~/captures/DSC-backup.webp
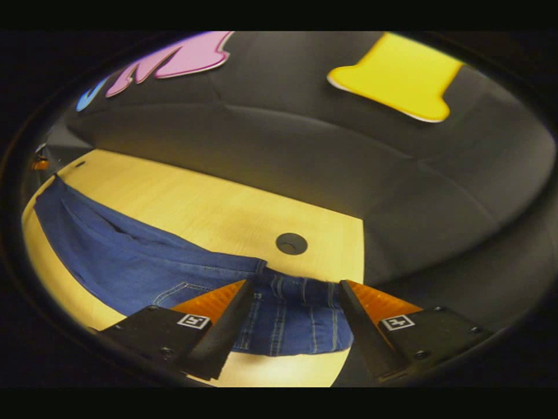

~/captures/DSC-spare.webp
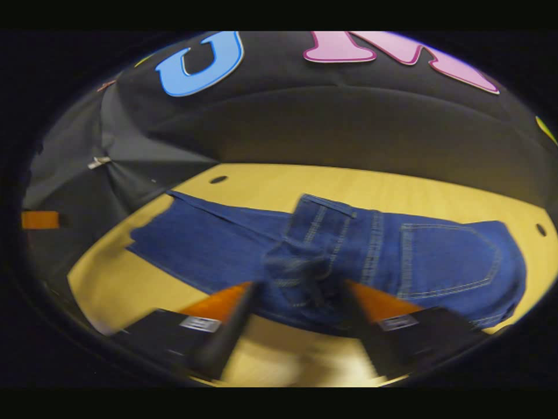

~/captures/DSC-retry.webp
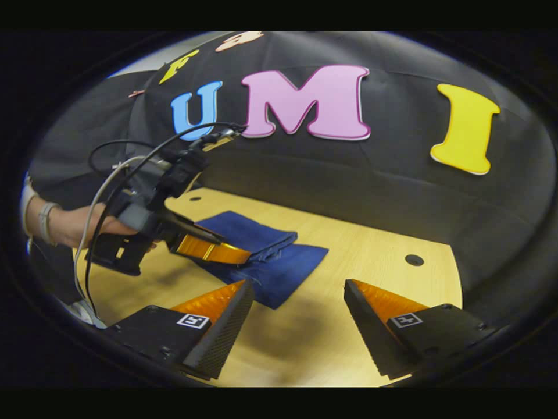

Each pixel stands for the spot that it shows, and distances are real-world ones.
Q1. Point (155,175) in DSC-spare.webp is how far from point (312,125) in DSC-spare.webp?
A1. ~597 mm

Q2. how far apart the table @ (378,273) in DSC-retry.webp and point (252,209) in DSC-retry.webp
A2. ~458 mm

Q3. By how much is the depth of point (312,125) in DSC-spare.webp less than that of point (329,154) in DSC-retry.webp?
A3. 102 mm

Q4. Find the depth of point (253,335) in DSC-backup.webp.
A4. ~170 mm

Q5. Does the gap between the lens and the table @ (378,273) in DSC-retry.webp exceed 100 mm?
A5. yes

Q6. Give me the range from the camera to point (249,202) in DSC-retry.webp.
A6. ~689 mm

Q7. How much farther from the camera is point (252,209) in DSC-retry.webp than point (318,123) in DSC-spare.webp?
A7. 303 mm

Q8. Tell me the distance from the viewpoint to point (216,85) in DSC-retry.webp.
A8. ~489 mm

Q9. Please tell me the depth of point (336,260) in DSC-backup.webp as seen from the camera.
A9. ~305 mm

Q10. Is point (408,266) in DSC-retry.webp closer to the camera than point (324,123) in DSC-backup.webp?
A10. no

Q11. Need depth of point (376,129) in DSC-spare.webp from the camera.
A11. ~285 mm

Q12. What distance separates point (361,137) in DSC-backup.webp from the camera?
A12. ~223 mm

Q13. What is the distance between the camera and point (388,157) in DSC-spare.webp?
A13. ~321 mm

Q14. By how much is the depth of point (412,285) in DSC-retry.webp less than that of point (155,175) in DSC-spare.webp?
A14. 295 mm

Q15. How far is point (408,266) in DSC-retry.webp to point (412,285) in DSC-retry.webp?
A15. ~69 mm

